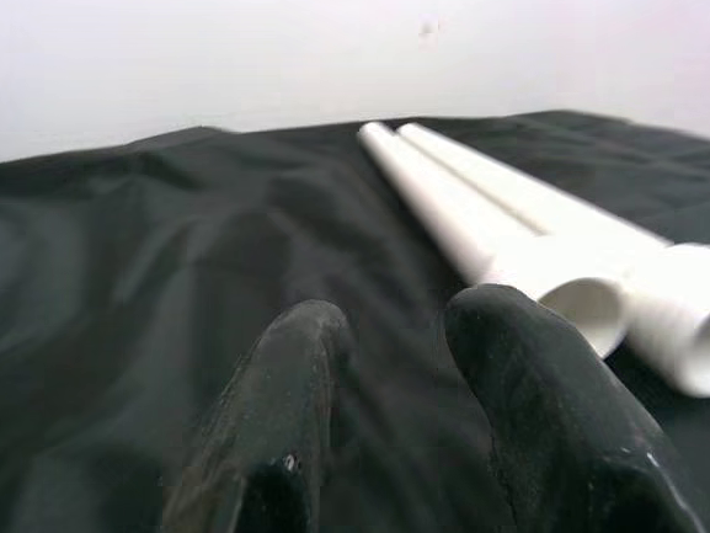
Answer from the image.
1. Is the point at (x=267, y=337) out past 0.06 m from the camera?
Yes
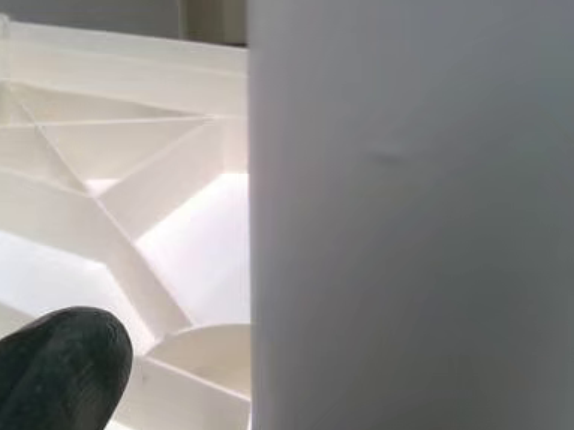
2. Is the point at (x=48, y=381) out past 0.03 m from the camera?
Yes
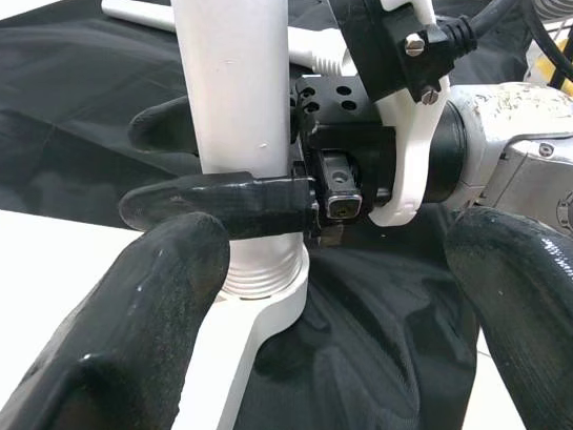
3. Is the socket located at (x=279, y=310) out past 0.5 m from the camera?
No
